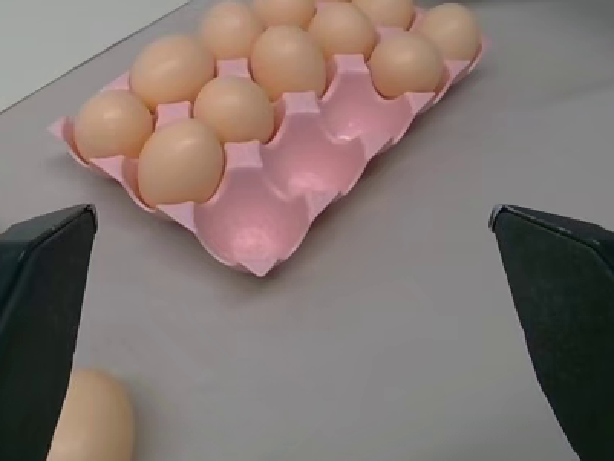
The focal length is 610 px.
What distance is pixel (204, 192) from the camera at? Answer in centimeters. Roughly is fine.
26 cm
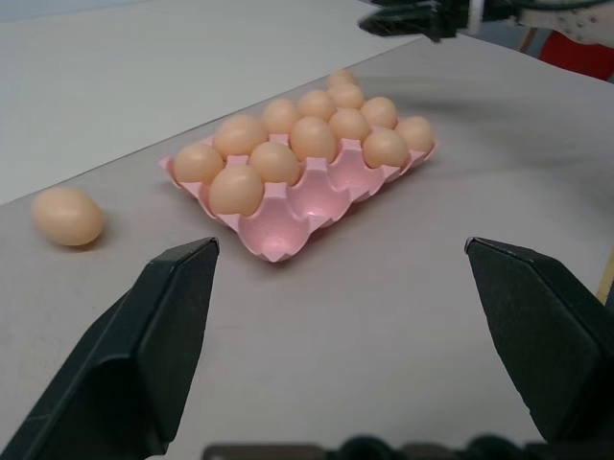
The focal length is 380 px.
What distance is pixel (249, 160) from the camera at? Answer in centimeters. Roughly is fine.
29 cm
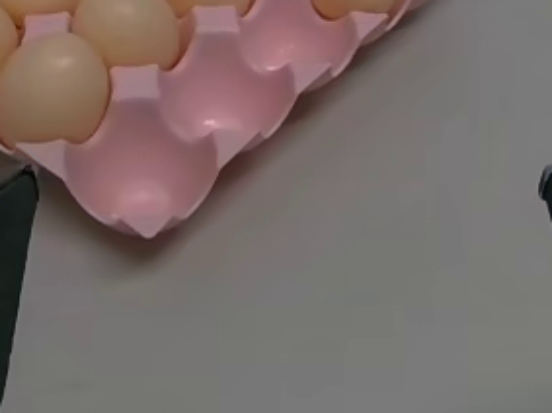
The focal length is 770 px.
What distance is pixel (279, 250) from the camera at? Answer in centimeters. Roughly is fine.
26 cm
